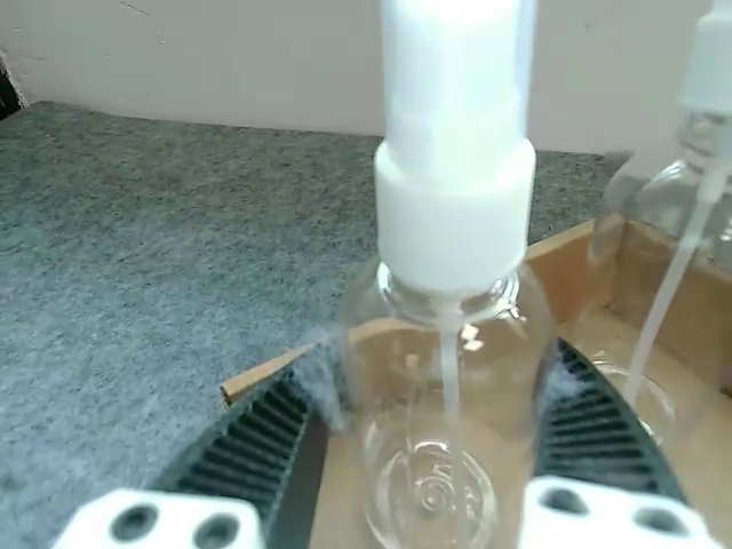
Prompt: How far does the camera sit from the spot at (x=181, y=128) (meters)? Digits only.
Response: 0.401

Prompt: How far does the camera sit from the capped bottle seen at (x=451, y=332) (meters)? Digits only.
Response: 0.100

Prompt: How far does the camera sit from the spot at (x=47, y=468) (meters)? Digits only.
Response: 0.184

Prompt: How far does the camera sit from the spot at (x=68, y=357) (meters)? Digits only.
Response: 0.226

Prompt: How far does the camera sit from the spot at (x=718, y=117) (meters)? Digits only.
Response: 0.104

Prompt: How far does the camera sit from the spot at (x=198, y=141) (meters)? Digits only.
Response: 0.380

